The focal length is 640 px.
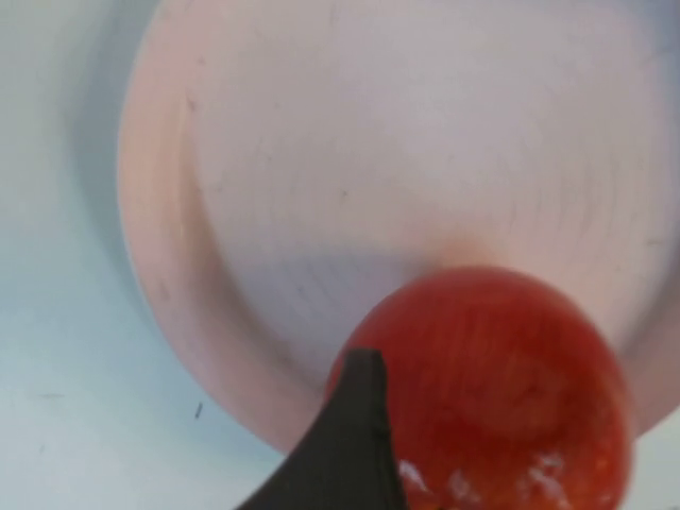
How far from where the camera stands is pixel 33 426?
0.842ft

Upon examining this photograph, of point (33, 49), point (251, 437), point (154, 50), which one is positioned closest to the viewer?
point (154, 50)

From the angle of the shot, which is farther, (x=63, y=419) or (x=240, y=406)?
(x=63, y=419)

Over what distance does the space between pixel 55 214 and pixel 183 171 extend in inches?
2.13

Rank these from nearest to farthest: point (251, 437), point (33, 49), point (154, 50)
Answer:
point (154, 50)
point (33, 49)
point (251, 437)

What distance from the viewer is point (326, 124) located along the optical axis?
0.636 ft

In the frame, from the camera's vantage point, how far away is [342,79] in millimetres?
188

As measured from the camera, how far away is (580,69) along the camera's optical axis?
0.176m

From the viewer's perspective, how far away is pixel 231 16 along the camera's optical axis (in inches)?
7.15

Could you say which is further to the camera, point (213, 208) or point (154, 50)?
point (213, 208)

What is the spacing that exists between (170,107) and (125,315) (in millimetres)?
82

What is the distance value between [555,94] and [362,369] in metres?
0.118

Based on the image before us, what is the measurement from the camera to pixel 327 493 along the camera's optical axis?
62 millimetres

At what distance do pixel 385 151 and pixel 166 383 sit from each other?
119mm

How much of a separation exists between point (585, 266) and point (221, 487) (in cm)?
16.0

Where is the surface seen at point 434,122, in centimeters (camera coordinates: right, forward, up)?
(2.9, 18.9, 4.1)

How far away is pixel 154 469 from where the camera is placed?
0.254 m

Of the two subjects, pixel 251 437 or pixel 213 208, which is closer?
pixel 213 208

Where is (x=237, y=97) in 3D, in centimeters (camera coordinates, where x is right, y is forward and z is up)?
(-3.0, 19.5, 5.0)

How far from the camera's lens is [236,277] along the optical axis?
21.7 cm

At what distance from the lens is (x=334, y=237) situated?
20.6 centimetres

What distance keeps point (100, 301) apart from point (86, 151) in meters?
0.054

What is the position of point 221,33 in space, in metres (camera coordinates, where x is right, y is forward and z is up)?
(-0.033, 0.184, 0.066)
